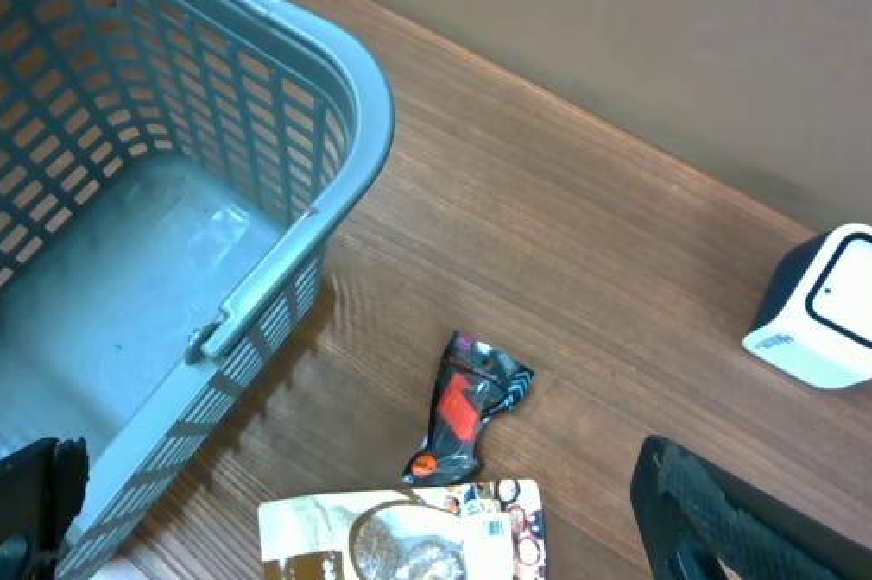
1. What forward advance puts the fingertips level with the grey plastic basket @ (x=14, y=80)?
36.3 cm.
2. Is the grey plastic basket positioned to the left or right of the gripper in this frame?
Left.
